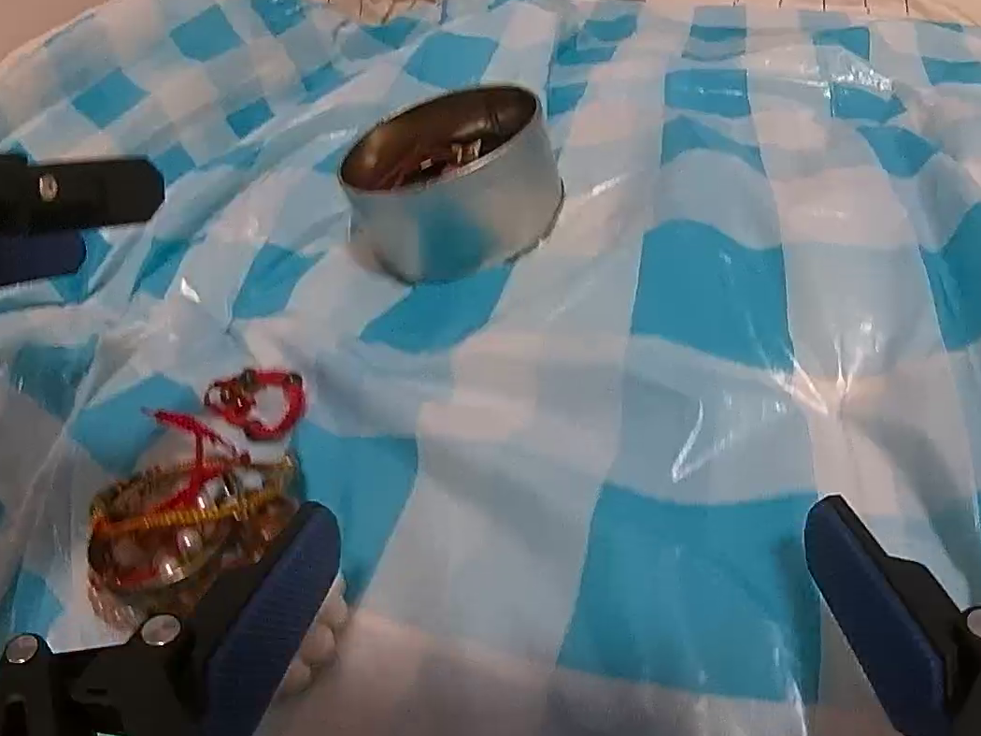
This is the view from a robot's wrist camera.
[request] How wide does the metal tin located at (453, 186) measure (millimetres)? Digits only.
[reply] 91
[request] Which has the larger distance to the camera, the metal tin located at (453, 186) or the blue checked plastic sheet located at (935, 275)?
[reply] metal tin
